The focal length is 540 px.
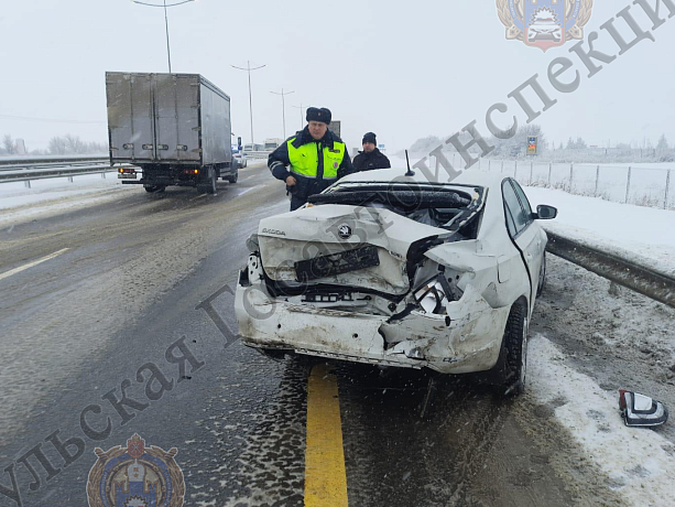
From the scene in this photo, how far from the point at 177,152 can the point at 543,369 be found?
14.2m

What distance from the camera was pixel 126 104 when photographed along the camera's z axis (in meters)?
15.5

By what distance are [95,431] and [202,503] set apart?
3.14ft

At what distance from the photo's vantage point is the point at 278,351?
3.19m

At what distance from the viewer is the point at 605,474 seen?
249 centimetres

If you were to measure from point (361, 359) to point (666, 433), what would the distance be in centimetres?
168

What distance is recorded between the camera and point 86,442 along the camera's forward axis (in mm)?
2739

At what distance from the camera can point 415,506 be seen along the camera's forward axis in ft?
7.36

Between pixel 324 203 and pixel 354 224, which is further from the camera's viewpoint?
pixel 324 203

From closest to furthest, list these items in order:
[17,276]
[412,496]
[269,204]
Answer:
[412,496]
[17,276]
[269,204]

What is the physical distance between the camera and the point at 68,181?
874 inches

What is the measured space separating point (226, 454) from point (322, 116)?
375cm

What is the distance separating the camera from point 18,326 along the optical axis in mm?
4479

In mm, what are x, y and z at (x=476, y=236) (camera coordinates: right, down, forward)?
(820, -101, 3187)

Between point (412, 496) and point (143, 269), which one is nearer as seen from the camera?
point (412, 496)

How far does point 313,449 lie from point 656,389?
2.34 metres

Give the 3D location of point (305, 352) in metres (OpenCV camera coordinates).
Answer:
(-0.18, 0.56, 3.04)

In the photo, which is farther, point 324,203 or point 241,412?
point 324,203

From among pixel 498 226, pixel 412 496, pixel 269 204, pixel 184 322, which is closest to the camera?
pixel 412 496

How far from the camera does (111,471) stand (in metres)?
2.51

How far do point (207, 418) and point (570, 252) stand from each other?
4.09 metres

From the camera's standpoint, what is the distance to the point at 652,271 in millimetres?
4125

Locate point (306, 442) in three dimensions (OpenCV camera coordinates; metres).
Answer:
(-0.16, 0.97, 2.74)
